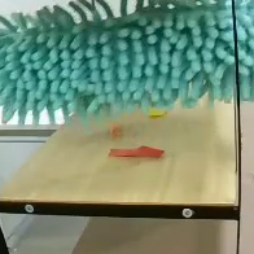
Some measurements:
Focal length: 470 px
Straight-line distance, point x=183, y=188 to the red scrap @ x=137, y=152 in mm? Roughly is fine. Reply in plain English.
The red scrap @ x=137, y=152 lies at a distance from point x=183, y=188 of about 86 mm.
Straight-line distance, point x=245, y=165 to point x=23, y=149 in mm? Roughly is fine. Reply in plain English.
Point x=23, y=149 lies at a distance from point x=245, y=165 of about 453 mm.
Straight-line distance, point x=225, y=96 to point x=78, y=64 in mm? Roughly is fine. Reply in plain English.
Point x=78, y=64 lies at a distance from point x=225, y=96 of about 125 mm.
Straight-line distance, point x=45, y=232 to point x=30, y=96 in mm? Roughly is fine. Reply in plain English.
Point x=30, y=96 lies at a distance from point x=45, y=232 of about 123 mm.
What's the camera's distance to the red scrap @ x=137, y=152 in mm? Roughly is fine. Reply in plain English.
The red scrap @ x=137, y=152 is at a depth of 442 mm.
What's the depth of point x=225, y=96 in this frame in mm? Roughly is fine. Reply in plain English.
Measured from the camera, point x=225, y=96 is 389 mm away.
Under 400 mm from the camera, point x=245, y=165? Reply YES or NO.
NO.
In this picture, how far from the camera is point x=45, y=232 in mm? Roughly is fine. Reply in plain English.
From the viewpoint of this photo, point x=45, y=232 is 412 mm away.
